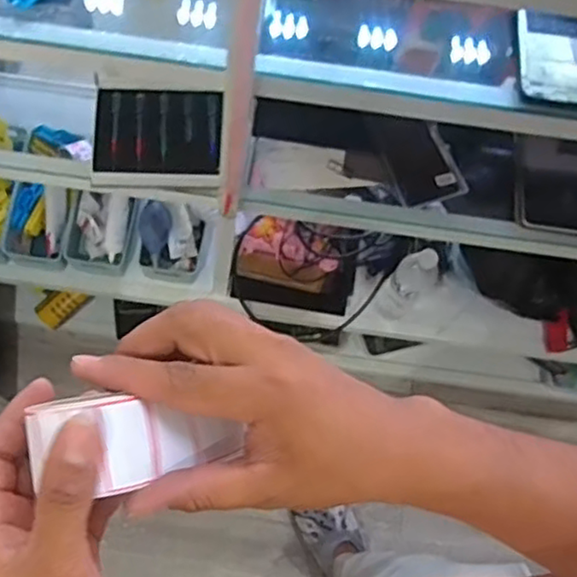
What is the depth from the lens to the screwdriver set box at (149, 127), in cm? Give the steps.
Edges: (94, 131), (221, 134)
Physical size parallel to the image plane: about 17.0 cm
Apparent size = sqrt((221 - 94)^2 + (134 - 131)^2) = 127 px
Focal length: about 660 px
Distance = focal length * physical size / apparent size = 660 * 17.0 / 127 = 88.3 cm
